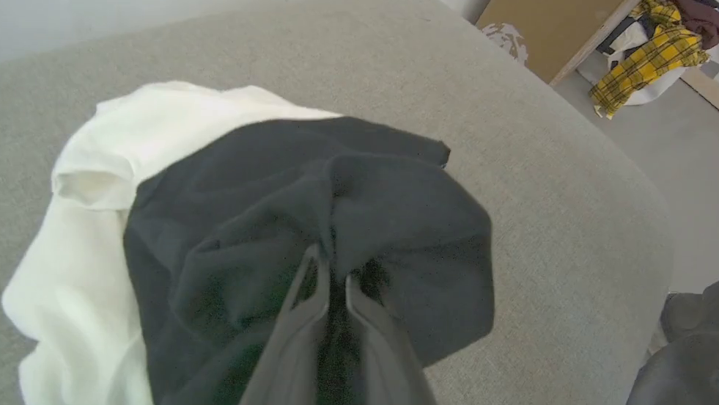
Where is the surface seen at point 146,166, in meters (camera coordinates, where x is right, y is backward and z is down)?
(-0.104, -0.172, -0.017)

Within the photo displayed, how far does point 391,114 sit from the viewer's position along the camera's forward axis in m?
0.33

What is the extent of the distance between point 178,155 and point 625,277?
1.188 ft

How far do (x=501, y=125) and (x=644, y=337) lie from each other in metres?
0.23

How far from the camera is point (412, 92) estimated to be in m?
0.36

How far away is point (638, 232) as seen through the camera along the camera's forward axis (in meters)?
0.36

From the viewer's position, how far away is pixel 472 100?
393mm

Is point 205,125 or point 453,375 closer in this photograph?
point 205,125

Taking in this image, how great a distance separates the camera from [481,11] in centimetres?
101.7

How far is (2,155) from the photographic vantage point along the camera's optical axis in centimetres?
19.9

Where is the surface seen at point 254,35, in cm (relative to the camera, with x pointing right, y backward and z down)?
(-10.2, -34.5, -16.2)

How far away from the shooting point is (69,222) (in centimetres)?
16.4

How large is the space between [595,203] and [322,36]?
1.072 ft

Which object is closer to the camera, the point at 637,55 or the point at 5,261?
the point at 5,261

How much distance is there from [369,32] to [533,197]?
255 millimetres

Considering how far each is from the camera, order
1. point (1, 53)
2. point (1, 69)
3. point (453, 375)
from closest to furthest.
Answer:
point (453, 375), point (1, 69), point (1, 53)

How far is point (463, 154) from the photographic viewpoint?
0.33m

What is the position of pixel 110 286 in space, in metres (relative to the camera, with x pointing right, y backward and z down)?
(-0.110, -0.154, 0.037)

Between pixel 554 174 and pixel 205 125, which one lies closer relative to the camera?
pixel 205 125

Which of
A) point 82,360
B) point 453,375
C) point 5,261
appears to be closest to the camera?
point 82,360

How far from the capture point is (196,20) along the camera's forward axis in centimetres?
33.8

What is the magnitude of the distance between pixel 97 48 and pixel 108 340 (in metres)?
0.25
